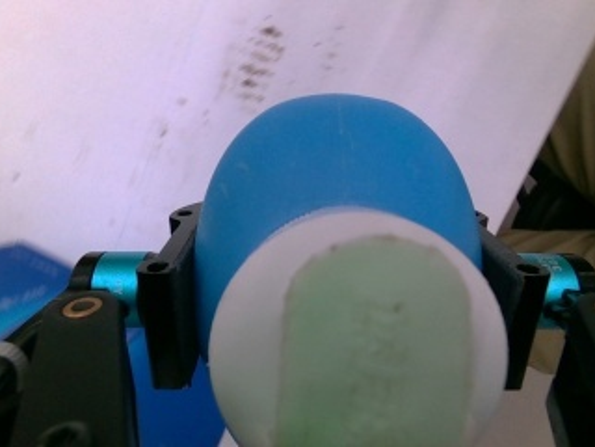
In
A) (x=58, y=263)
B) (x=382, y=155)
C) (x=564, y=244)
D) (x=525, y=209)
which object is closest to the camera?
(x=382, y=155)

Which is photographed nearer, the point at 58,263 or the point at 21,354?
the point at 21,354

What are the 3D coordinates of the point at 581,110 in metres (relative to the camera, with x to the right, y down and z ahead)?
(0.322, -0.128, 0.462)

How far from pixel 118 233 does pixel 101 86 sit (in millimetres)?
131

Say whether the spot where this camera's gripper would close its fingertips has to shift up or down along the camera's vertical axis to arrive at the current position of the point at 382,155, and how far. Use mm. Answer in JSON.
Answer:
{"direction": "up", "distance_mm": 21}

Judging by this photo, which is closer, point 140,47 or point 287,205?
point 287,205

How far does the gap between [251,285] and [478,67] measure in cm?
33.2

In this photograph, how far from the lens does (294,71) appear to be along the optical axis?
33.6 centimetres

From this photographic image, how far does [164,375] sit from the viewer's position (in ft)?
0.268

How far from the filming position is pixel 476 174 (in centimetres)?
33.4

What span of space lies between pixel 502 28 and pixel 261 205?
0.332m

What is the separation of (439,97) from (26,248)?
0.385 metres

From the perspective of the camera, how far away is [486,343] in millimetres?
61

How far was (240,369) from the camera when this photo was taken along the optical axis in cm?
6.1

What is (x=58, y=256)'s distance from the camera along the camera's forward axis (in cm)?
37.1

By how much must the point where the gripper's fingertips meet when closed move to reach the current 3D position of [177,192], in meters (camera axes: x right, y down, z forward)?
(-0.113, -0.035, 0.241)

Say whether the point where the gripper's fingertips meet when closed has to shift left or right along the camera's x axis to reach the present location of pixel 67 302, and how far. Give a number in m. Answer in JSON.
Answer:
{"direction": "left", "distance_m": 0.048}

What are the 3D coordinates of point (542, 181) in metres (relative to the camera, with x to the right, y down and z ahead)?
(0.354, -0.061, 0.590)

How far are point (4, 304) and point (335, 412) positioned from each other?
0.302 m

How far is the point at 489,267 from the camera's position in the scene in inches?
3.45

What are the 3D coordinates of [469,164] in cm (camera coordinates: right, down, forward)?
(14.1, -4.8, 33.3)

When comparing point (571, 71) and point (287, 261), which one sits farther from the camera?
point (571, 71)

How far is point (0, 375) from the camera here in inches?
2.49

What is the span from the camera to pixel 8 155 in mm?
365

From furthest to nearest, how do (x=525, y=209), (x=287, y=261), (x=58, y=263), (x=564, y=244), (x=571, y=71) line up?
(x=525, y=209), (x=564, y=244), (x=58, y=263), (x=571, y=71), (x=287, y=261)

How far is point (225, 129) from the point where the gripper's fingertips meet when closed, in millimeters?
258
